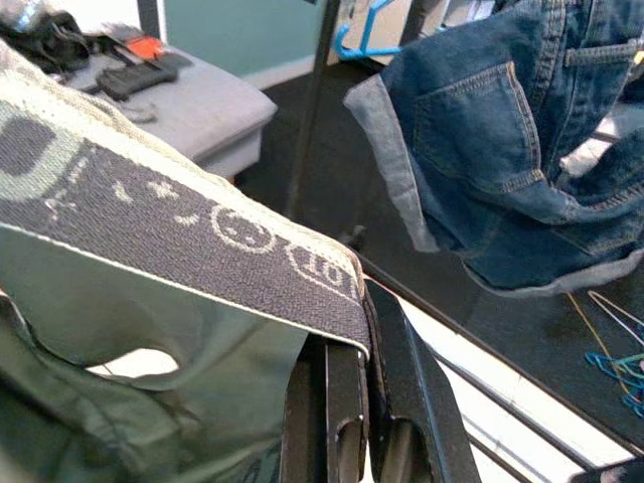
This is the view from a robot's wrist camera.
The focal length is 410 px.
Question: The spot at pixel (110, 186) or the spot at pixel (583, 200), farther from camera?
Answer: the spot at pixel (583, 200)

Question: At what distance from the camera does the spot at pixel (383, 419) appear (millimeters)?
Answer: about 66 millimetres

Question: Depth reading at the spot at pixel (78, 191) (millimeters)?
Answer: about 67 millimetres

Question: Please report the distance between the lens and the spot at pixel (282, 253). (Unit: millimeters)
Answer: about 78 millimetres

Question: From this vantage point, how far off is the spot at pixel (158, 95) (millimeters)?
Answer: about 922 millimetres

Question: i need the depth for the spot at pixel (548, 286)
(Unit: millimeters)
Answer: about 475 millimetres

